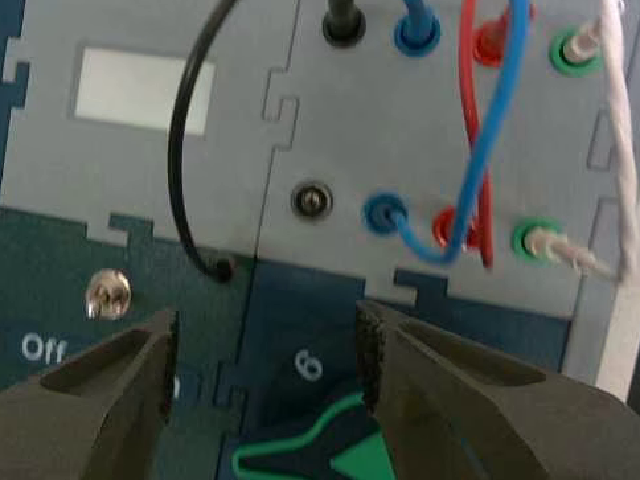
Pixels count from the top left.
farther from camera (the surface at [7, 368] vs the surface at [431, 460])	The surface at [7, 368].
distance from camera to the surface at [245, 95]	0.184 metres.
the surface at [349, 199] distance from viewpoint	0.184 metres.
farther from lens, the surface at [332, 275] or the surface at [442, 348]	The surface at [332, 275].
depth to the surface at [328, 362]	0.188 metres.
